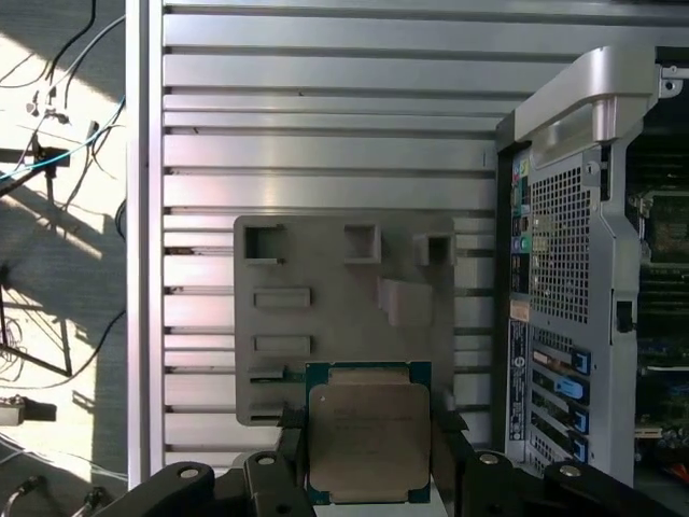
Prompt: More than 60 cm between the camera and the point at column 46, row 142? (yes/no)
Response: Yes.

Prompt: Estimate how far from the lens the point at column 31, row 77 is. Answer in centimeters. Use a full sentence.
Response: Seen from the camera, the point at column 31, row 77 lies at a depth of 121.7 cm.

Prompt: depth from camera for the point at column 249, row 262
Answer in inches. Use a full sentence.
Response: In this image, the depth of the point at column 249, row 262 is roughly 14.9 in.

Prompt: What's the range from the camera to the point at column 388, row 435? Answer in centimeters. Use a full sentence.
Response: The distance from the camera to the point at column 388, row 435 is 14.4 cm.

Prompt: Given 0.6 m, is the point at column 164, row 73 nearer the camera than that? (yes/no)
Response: Yes.

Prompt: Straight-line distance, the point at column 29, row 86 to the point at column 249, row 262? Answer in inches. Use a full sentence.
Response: The estimated distance from the point at column 249, row 262 to the point at column 29, row 86 is 50.3 in.

